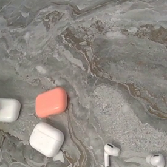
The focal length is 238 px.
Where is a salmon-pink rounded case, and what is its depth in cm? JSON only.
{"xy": [50, 102], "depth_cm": 38.8}
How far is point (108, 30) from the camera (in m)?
0.41
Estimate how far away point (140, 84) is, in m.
0.35
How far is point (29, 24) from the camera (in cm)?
52.8
